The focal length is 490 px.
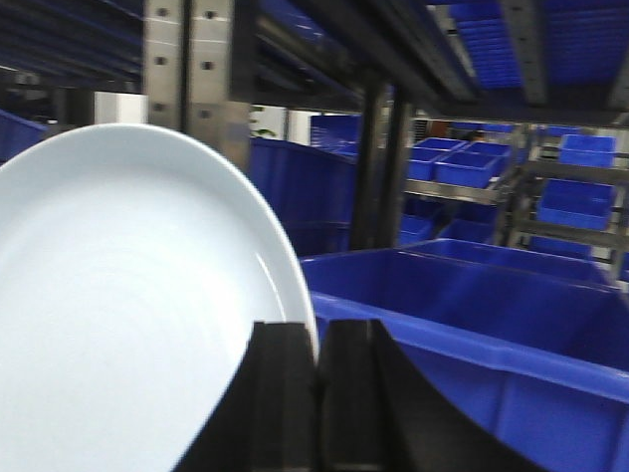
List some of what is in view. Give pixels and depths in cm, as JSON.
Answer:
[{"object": "large blue bin", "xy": [472, 315], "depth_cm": 74.7}, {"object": "white plate", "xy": [125, 315], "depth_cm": 20.1}]

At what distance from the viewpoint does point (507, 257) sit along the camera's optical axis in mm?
1120

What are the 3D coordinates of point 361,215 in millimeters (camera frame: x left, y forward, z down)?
(-103, 1071, -45)

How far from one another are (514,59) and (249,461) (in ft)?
2.97

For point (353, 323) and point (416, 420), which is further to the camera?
point (353, 323)

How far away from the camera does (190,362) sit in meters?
0.19

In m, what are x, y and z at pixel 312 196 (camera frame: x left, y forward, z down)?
(0.005, 1.001, -0.080)

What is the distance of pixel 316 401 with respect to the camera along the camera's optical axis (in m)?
0.09

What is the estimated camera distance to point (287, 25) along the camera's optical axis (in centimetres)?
77.8

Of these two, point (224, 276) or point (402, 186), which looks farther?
point (402, 186)

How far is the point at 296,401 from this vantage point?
0.09 meters

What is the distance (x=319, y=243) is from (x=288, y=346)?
974 millimetres

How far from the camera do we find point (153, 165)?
204mm

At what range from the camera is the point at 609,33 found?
0.69 meters

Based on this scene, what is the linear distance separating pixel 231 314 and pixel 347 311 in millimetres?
219

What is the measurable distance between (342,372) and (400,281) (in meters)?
0.71

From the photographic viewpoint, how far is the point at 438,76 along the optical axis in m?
0.90

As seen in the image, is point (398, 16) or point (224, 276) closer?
point (224, 276)
